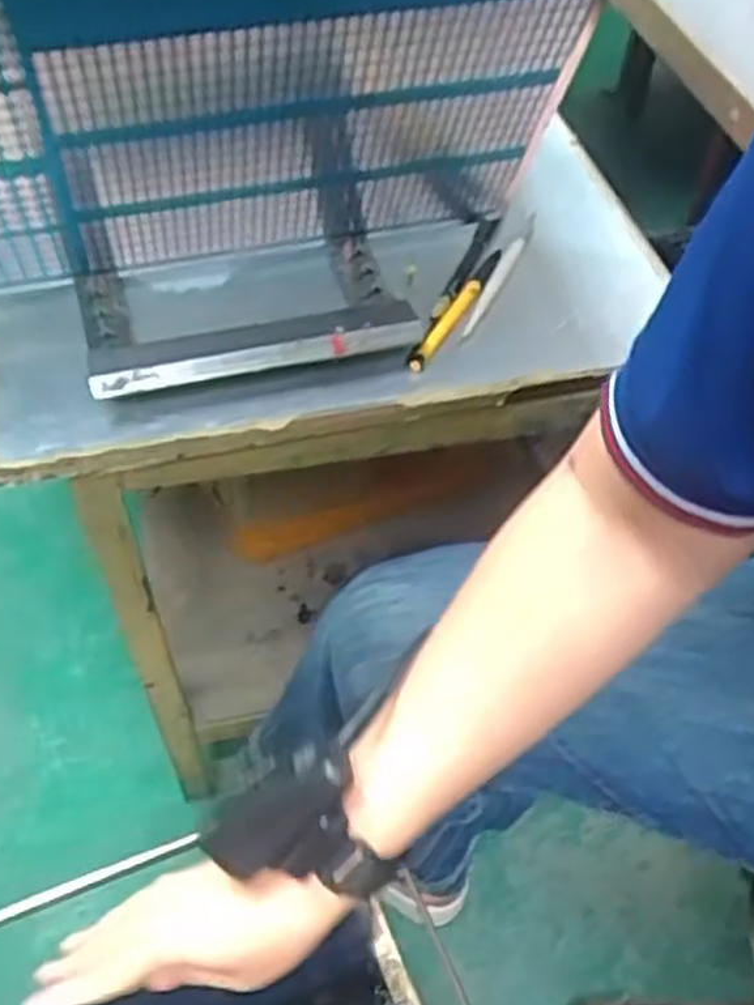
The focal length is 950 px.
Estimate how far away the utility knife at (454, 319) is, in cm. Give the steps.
Edges: (499, 253), (409, 369)
Physical size across the view ~ 9.9 cm
Apparent size = sqrt((499 - 409)**2 + (369 - 253)**2) = 147 px
Depth = focal length * physical size / apparent size = 950 * 9.9 / 147 = 64.0 cm
